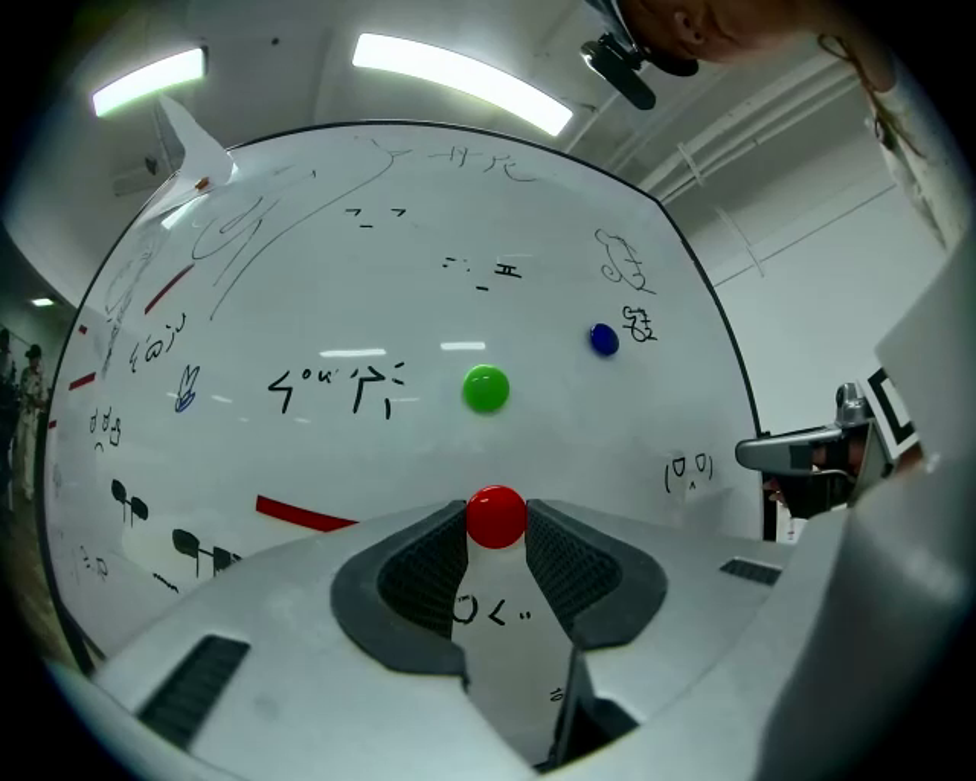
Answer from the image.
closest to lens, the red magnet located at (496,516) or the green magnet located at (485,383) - the red magnet
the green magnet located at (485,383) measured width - 2.8 cm
